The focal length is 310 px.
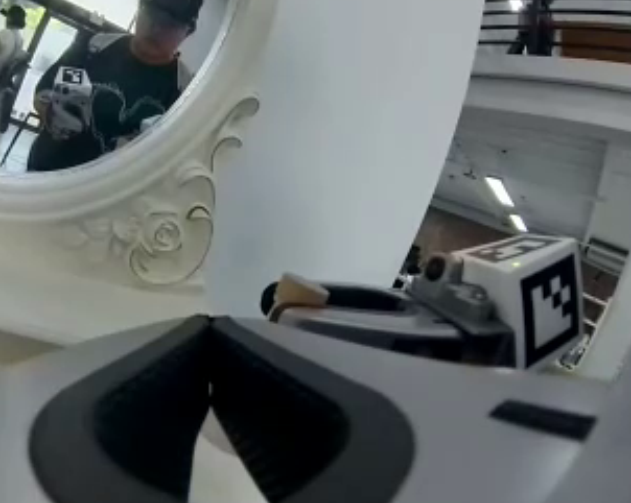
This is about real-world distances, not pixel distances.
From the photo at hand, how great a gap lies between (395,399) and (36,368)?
8.3cm

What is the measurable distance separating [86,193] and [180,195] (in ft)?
0.419

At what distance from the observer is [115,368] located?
7.0 cm

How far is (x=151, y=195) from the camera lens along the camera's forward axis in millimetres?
363

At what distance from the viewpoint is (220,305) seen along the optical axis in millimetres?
565

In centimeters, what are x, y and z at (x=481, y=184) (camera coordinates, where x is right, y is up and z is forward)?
(254.6, 88.4, 483.9)

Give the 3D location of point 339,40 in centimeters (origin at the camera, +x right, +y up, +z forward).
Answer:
(6.5, 36.2, 49.5)

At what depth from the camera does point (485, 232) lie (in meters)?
5.748

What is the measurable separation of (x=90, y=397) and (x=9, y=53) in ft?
1.376

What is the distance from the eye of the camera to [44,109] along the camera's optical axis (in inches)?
10.01

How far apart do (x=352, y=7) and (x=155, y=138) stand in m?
0.440

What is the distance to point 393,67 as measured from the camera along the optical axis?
63.7 centimetres

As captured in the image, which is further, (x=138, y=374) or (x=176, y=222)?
(x=176, y=222)

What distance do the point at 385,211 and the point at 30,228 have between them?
759mm

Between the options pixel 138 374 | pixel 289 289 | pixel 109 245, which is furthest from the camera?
pixel 109 245

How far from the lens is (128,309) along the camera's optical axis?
36.8cm

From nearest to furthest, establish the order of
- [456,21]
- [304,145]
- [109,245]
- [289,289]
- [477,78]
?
[289,289] < [109,245] < [304,145] < [456,21] < [477,78]

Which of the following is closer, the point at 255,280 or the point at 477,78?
the point at 255,280

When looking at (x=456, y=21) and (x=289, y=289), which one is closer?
(x=289, y=289)

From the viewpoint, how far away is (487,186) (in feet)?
15.662

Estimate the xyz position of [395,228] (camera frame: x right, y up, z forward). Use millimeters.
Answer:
(220, 58, 912)

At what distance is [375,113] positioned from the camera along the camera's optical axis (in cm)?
64.5

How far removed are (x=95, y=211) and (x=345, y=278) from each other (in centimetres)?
62.2
